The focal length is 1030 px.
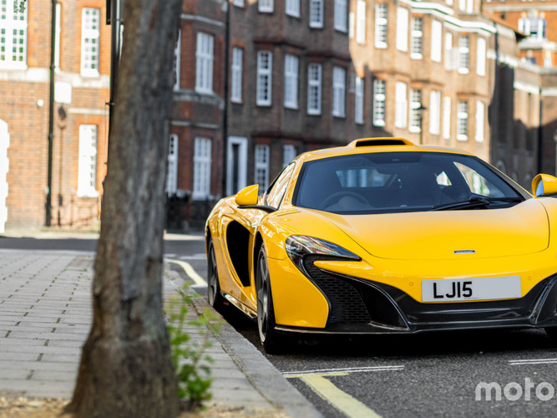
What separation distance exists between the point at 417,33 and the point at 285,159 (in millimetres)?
13875

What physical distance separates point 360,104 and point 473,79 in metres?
11.9

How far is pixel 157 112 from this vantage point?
3978mm

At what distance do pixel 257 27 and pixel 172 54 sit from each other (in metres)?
39.4

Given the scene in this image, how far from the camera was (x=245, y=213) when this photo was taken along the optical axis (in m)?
8.07

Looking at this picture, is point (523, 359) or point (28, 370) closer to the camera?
point (28, 370)

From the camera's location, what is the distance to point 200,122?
126ft

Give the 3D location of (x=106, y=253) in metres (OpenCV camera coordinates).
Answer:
(-0.66, 0.17, 3.96)

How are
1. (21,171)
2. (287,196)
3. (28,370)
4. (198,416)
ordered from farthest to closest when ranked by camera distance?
(21,171), (287,196), (28,370), (198,416)

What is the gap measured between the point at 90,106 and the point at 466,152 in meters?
28.3

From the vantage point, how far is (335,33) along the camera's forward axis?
152 ft

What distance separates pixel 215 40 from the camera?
39762mm

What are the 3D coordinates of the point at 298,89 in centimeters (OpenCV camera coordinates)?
(88, -524, 4524)

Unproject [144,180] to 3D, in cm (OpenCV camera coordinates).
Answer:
(-51, -11, 393)

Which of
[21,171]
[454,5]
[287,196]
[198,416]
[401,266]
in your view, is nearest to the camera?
[198,416]

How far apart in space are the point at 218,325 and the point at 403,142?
4214mm

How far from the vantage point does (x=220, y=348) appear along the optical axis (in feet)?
21.2

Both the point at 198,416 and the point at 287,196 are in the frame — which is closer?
the point at 198,416

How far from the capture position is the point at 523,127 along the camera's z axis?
68.6 metres

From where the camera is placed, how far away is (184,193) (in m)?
38.1

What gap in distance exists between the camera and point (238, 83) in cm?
4237

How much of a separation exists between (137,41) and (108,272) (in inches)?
35.4
